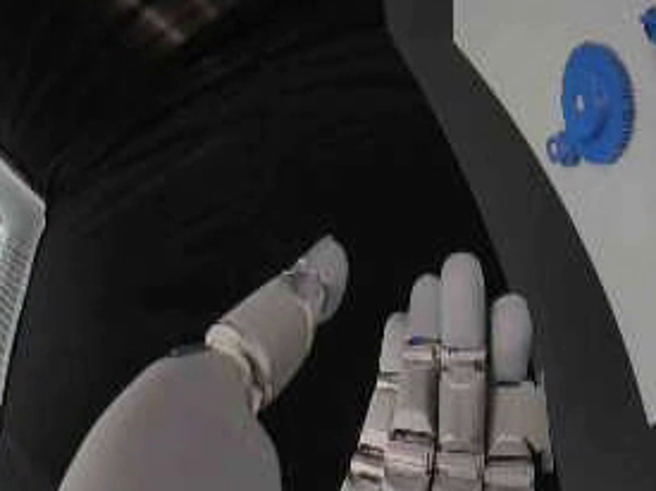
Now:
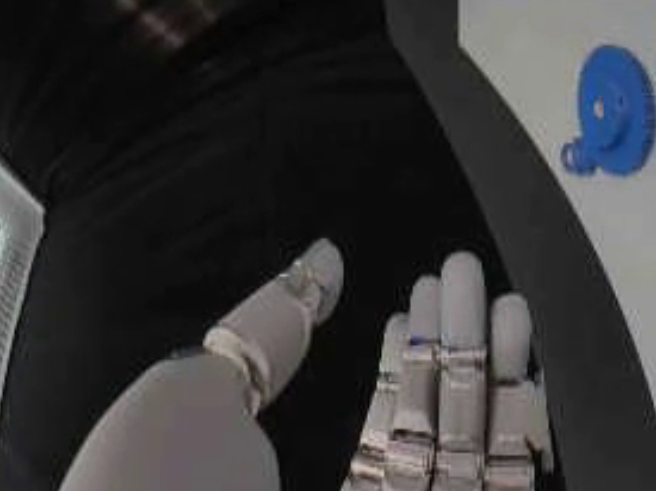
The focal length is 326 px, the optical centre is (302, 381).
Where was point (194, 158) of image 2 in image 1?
[195, 155]
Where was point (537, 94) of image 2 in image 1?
[527, 90]
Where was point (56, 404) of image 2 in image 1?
[57, 399]
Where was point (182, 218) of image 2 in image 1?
[183, 214]
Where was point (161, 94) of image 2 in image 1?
[161, 91]
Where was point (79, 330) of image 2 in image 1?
[81, 325]
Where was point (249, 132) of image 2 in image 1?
[249, 129]
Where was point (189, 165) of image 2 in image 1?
[190, 162]
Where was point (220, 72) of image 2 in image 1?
[221, 70]
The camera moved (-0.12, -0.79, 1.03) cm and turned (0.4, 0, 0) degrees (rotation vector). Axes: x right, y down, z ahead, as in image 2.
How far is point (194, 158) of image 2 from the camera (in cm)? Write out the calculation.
In image 1: (195, 155)
Lens distortion: too large to triangulate
Depth ≈ 108.8 cm
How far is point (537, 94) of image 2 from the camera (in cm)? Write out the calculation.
In image 1: (527, 90)
Lens distortion: too large to triangulate
Depth ≈ 17.0 cm
